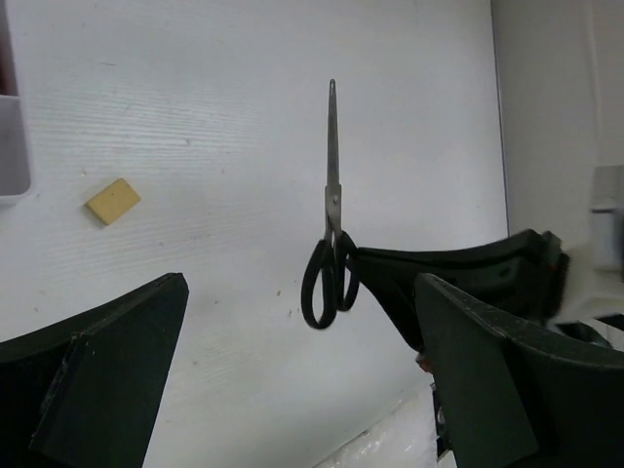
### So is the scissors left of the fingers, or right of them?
From what I can see, right.

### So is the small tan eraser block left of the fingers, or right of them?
From what I can see, left.

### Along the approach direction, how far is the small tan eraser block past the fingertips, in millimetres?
124 millimetres more.

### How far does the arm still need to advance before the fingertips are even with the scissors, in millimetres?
Estimated 62 millimetres.

